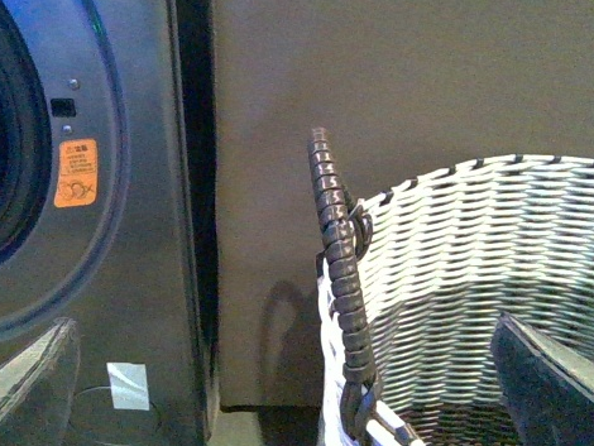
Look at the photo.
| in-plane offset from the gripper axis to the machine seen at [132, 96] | left: 8.4 cm, then down: 4.1 cm |
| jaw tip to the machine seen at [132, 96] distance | 30.9 cm |
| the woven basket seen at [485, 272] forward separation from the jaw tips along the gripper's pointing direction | 28.5 cm |
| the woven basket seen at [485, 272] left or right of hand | right |
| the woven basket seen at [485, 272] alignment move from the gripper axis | right: 21.6 cm, then down: 19.6 cm |
